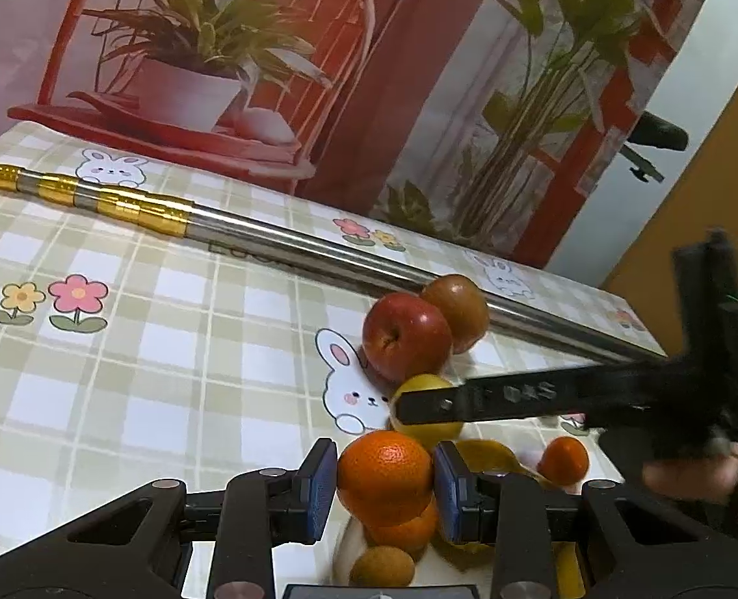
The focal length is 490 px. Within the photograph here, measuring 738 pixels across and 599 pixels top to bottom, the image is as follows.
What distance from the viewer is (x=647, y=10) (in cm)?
61.6

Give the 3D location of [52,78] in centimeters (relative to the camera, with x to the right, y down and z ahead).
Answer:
(-42.0, -30.3, 50.0)

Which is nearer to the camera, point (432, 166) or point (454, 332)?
point (454, 332)

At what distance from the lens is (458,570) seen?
0.23 m

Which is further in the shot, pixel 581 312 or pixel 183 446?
pixel 581 312

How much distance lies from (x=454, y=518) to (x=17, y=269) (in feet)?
1.03

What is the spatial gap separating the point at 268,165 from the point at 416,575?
23.44 inches

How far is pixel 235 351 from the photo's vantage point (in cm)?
30.5

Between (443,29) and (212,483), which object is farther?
(443,29)

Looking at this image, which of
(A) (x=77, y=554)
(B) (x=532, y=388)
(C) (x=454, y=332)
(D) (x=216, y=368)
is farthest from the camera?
(C) (x=454, y=332)

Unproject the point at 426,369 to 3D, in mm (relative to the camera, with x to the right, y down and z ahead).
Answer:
(38, 46, 318)

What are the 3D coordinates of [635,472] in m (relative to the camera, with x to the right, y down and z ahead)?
(0.132, 0.084, 0.204)

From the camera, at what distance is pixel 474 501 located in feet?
0.34

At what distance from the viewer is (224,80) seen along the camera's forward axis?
22.93 inches

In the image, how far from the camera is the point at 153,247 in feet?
1.15

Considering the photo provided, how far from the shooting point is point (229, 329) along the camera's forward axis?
0.32 metres

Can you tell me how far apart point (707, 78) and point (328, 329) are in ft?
4.57

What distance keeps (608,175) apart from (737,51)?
66.9 centimetres

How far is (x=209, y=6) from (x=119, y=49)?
0.13 metres

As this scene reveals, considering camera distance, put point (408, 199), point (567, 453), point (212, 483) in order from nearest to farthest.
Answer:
1. point (212, 483)
2. point (567, 453)
3. point (408, 199)

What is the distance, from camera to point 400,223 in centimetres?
80.4

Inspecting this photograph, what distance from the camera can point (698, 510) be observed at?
0.18 m

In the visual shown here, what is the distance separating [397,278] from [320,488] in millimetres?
318
